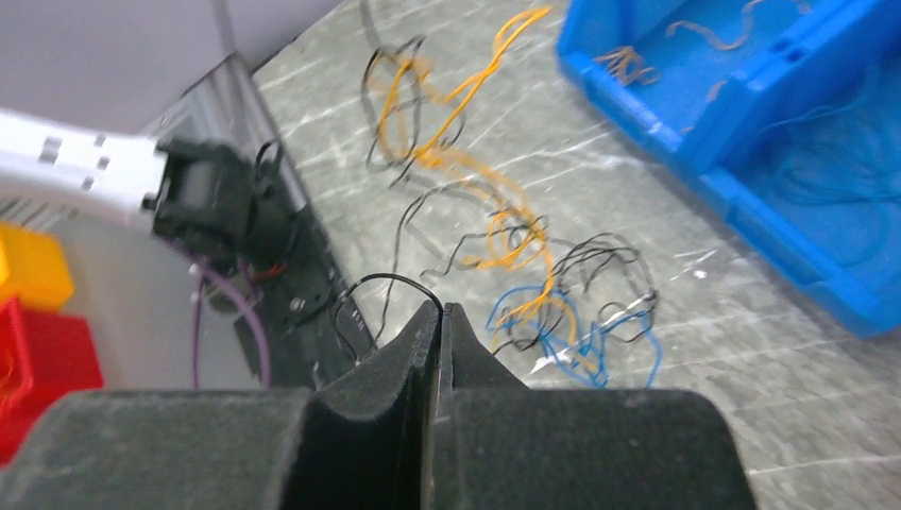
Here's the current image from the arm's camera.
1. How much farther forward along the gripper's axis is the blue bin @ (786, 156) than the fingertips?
around 206 millimetres
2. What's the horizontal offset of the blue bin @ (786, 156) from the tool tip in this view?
261 millimetres to the right
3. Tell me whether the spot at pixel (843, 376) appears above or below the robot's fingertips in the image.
below
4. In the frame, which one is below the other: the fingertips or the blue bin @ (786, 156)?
the fingertips
